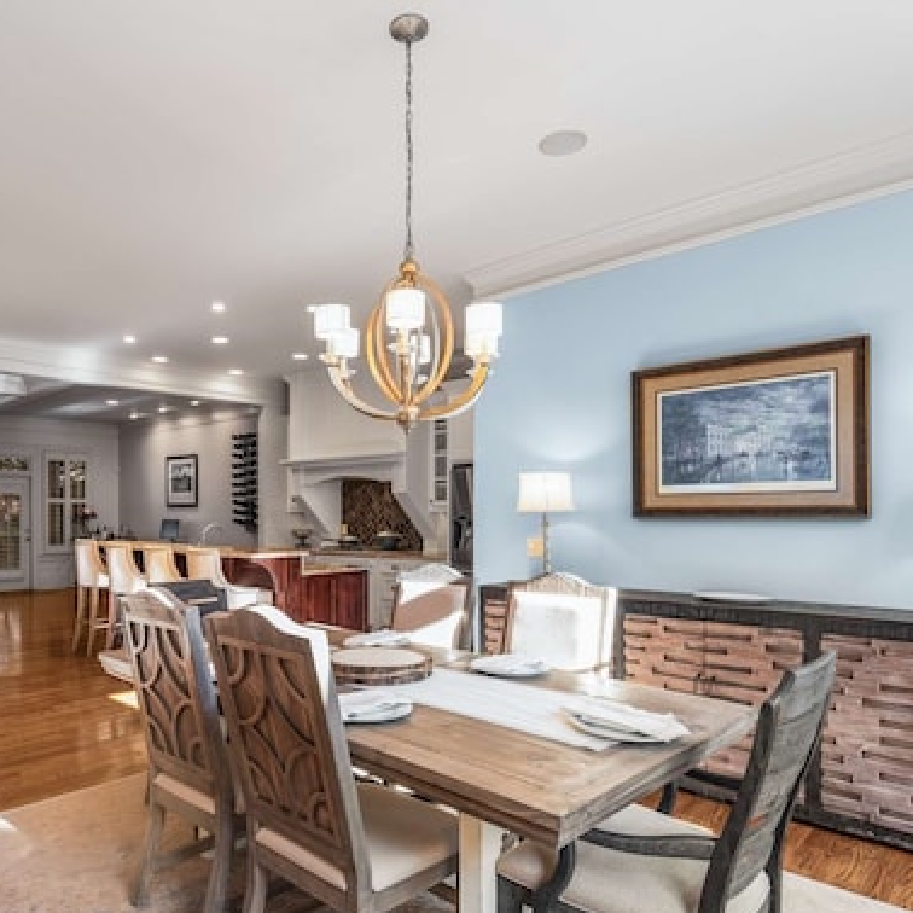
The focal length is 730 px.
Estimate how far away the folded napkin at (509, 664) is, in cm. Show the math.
Opposite edges: (469, 664), (549, 669)
True span: about 26.2 cm
Span in pixels = sqrt((549 - 469)^2 + (669 - 664)^2) = 80 px
Distance from the camera = focal length * true span / span in pixels = 730 * 26.2 / 80 = 239.1 cm
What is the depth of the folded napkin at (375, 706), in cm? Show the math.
Opposite edges: (338, 706), (413, 706)
True span: about 20.1 cm
Span in pixels = 413 - 338 = 75 px
Distance from the camera = focal length * true span / span in pixels = 730 * 20.1 / 75 = 195.6 cm
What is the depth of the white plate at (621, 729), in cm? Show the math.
Opposite edges: (567, 717), (668, 743)
True span: about 24.2 cm
Span in pixels = sqrt((668 - 567)^2 + (743 - 717)^2) = 104 px
Distance from the camera = focal length * true span / span in pixels = 730 * 24.2 / 104 = 169.9 cm
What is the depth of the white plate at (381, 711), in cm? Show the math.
Opposite edges: (342, 718), (413, 707)
True span: about 18.5 cm
Span in pixels = sqrt((413 - 342)^2 + (718 - 707)^2) = 72 px
Distance from the camera = focal length * true span / span in pixels = 730 * 18.5 / 72 = 187.6 cm
